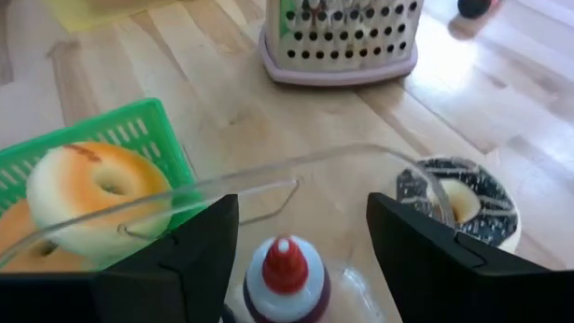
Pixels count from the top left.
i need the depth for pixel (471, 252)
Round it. 6 cm
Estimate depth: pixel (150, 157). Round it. 24 cm
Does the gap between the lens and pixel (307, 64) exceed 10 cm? yes
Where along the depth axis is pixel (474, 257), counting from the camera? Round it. 6 cm
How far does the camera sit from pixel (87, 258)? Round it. 17 cm
